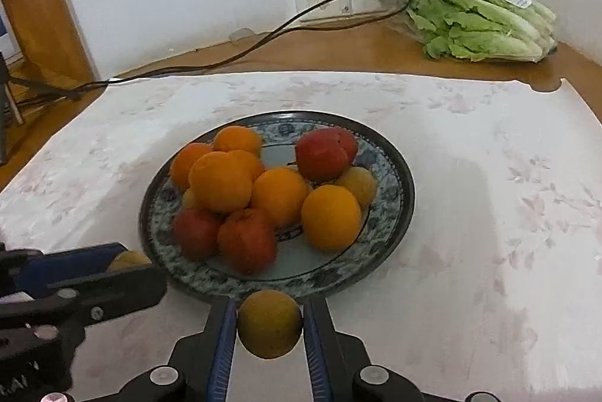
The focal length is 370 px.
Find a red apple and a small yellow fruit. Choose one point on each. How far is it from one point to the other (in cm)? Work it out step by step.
Red apple: at (196, 227), depth ≈ 19.9 cm
Small yellow fruit: at (358, 181), depth ≈ 20.6 cm
Gap in the image plane ≈ 9.5 cm
Depth gap = 20.6 - 19.9 = 0.7 cm
Distance = √(gap in the image plane² + depth gap²) = √(9.5² + 0.7²) = 9.5 cm
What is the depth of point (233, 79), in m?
0.411
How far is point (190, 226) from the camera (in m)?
0.199
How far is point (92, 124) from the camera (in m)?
0.385
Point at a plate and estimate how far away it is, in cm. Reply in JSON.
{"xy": [301, 270], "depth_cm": 19.8}
